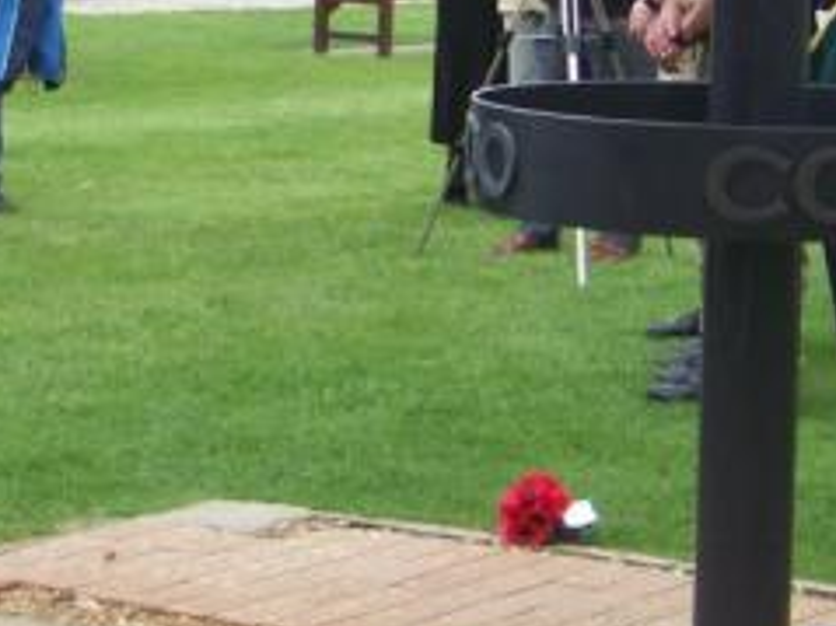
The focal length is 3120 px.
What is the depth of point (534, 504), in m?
7.410
